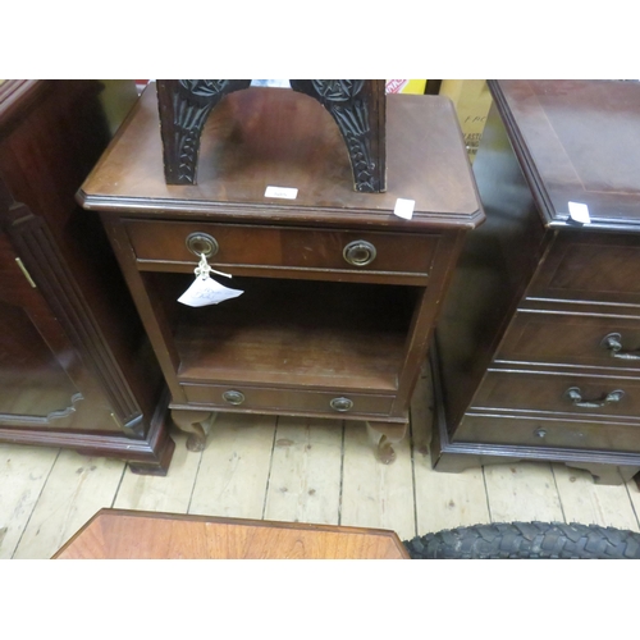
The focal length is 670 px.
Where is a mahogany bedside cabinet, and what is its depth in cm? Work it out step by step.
Pixel: (291, 257)
Edge pixels: (83, 204), (448, 277)
Size in the image = sqrt((448 - 83)^2 + (277 - 204)^2) = 372 px
Actual size: about 47.3 cm
Distance from the camera = focal length * actual size / size in the image = 670 * 47.3 / 372 = 85.2 cm
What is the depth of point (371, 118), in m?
0.74
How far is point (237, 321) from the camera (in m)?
1.11
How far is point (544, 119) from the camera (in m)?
0.91
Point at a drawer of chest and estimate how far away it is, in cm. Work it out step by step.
Pixel: (282, 246)
Edge pixels: (131, 238), (433, 256)
Size in the image = sqrt((433 - 131)^2 + (256 - 238)^2) = 303 px
Actual size: about 37.1 cm
Distance from the camera = focal length * actual size / size in the image = 670 * 37.1 / 303 = 82.0 cm
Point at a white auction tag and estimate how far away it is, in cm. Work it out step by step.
Pixel: (208, 293)
Edge pixels: (178, 298), (242, 291)
Size in the image = sqrt((242 - 178)^2 + (298 - 291)^2) = 64 px
Actual size: about 8.2 cm
Distance from the camera = focal length * actual size / size in the image = 670 * 8.2 / 64 = 85.8 cm
